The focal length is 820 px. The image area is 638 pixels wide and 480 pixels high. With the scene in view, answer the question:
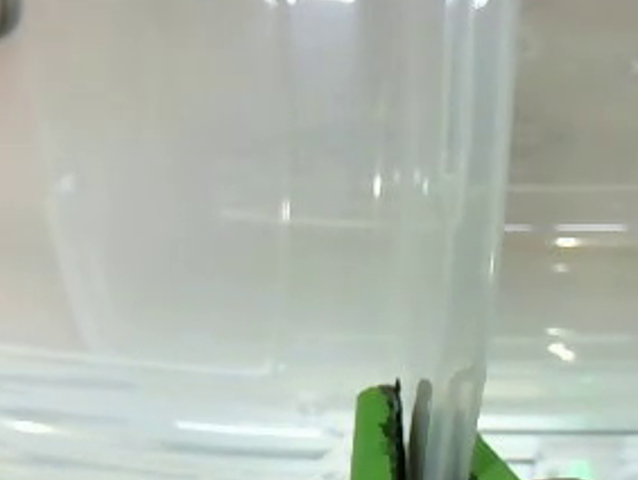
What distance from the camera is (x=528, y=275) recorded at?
36.5 centimetres

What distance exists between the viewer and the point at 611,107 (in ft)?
1.09

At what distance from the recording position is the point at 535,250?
0.37 metres

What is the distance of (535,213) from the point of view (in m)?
0.36

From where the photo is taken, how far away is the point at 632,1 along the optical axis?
31.2 cm
